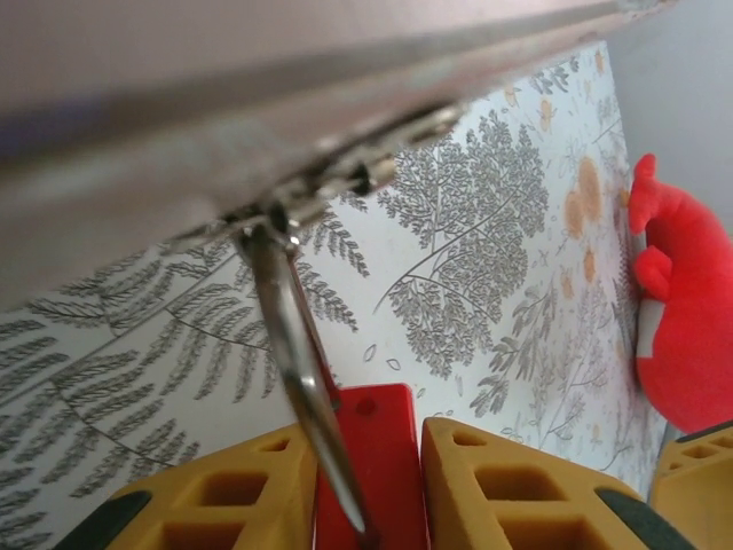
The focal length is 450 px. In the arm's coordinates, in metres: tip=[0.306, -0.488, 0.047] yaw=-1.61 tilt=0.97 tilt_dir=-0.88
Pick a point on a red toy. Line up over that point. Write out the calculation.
Red toy: pixel (683, 269)
Going straight down, the gripper lands at: (370, 443)
Offset right in the picture: about 0.346 m
Offset up in the picture: about 0.070 m
Picture right, in the arm's axes = (cos(yaw), sin(yaw)) = (cos(-1.61), sin(-1.61)) = (-0.039, -0.999)
Picture up, in the arm's axes = (-sin(yaw), cos(yaw)) = (0.999, -0.039)
Move = offset right * picture right + offset up * picture up = 0.346 * (-0.039, -0.999) + 0.070 * (0.999, -0.039) = (0.056, -0.348) m
New position = tip + move = (0.306, -0.488) + (0.056, -0.348) = (0.362, -0.836) m
Length of the move = sqrt(0.056^2 + (-0.348)^2) = 0.352 m
Already lined up (within 0.02 m)? 0.352 >= 0.02, so no
